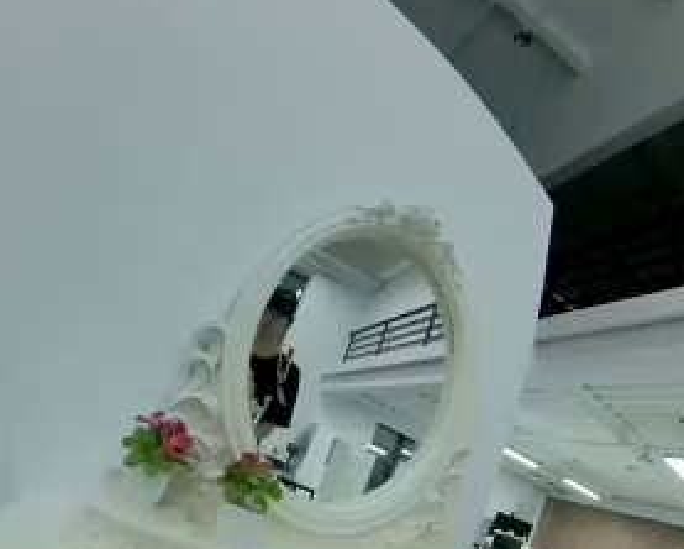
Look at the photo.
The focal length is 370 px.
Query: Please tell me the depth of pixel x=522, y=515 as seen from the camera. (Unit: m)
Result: 3.973
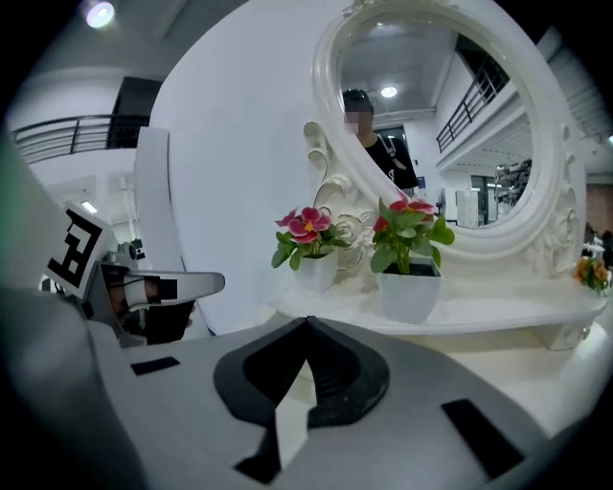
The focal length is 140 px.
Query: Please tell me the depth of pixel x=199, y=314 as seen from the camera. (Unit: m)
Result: 0.961
